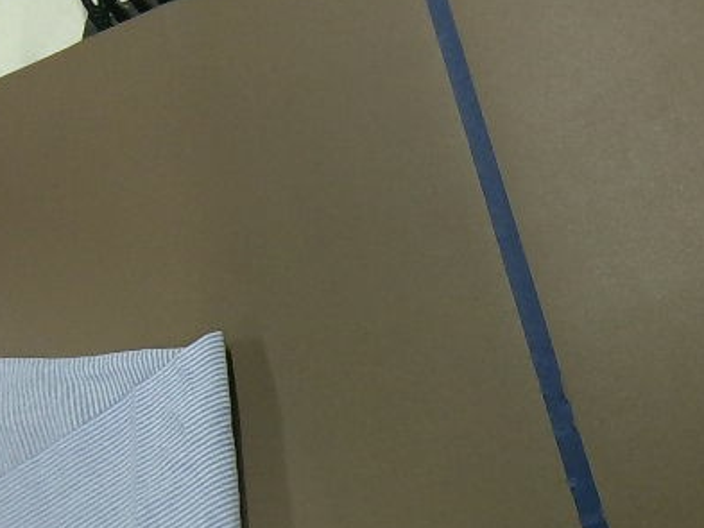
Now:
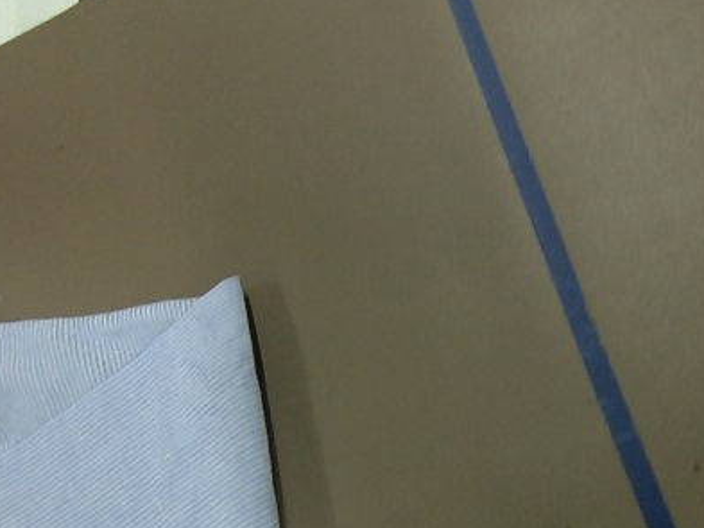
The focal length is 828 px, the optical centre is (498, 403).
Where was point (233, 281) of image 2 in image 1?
[217, 336]
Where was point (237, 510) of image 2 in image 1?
out of view
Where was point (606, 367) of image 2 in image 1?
[578, 448]
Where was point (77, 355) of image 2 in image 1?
[55, 398]
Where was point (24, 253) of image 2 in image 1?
[10, 291]
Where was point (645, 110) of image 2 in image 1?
[632, 192]
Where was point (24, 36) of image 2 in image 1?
[25, 73]
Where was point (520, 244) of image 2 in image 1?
[501, 317]
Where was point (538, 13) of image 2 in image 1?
[532, 88]
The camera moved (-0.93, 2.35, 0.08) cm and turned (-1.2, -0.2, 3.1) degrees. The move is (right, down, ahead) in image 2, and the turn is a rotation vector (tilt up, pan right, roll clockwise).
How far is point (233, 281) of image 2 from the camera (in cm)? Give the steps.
Match in image 1: (217, 336)
Lens distortion: small
With the camera's turn undone = (217, 336) rotated by (1.2, 0.2, -3.1) degrees = (216, 334)
Parallax in y = 334 - 281 = 53 px
Pixels from centre = 334 - 403 = -69 px
Depth = (focal length × move down - pixels from centre × move ahead) / parallax = (828 × 2.35 - (-69) × 0.08) / 53 = (1945.8 - (-5.52)) / 53 = 1951.32 / 53 = 36.8 cm
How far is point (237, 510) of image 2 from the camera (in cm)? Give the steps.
Match in image 1: out of view, so can't triangulate
Depth by eye ≈ 34.0 cm
